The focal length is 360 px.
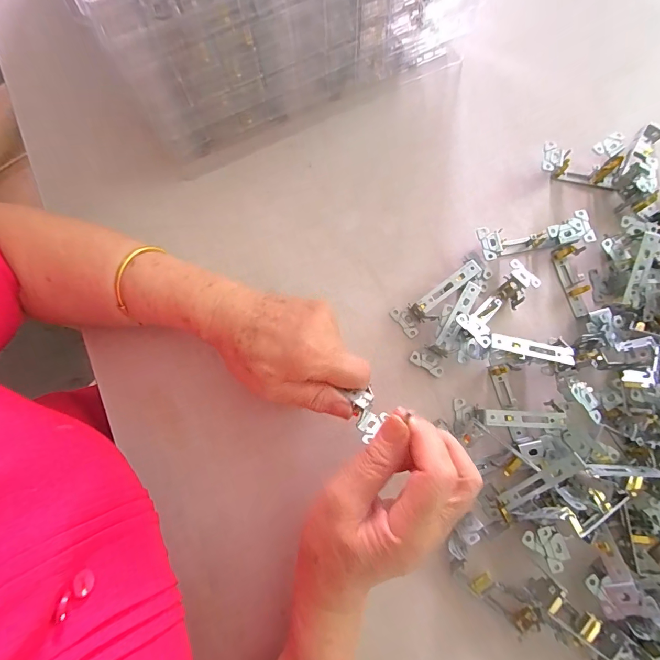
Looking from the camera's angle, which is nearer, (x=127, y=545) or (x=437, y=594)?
(x=127, y=545)

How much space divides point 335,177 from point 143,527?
0.347 metres

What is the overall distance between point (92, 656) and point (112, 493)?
7.7 cm

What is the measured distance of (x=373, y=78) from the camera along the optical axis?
0.397 m

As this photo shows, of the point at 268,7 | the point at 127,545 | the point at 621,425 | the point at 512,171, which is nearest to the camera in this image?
the point at 127,545

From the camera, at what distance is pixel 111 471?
0.235m

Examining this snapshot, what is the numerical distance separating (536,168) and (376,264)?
0.652 feet

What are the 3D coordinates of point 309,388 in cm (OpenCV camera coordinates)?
(-1.5, 4.2, 26.1)

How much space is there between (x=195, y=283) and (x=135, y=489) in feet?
0.498

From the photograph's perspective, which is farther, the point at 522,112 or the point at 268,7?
the point at 522,112

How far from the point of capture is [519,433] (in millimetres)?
322

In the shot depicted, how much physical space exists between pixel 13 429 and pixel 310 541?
0.187 metres

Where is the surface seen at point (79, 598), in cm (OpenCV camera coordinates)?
(-13.1, 14.0, 18.9)

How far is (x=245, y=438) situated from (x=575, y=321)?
0.327m

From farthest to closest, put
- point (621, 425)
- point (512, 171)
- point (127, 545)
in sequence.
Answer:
point (512, 171), point (621, 425), point (127, 545)

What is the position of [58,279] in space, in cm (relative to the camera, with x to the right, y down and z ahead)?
(-21.5, -4.0, 28.8)

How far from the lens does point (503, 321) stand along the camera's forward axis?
1.118 feet

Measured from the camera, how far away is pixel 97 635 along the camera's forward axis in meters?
0.184

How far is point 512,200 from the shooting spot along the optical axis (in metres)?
0.373

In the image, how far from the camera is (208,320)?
0.907 ft

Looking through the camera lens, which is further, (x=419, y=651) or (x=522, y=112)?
(x=522, y=112)

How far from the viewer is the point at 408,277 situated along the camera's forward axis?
357 mm

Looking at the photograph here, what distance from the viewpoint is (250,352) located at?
260mm
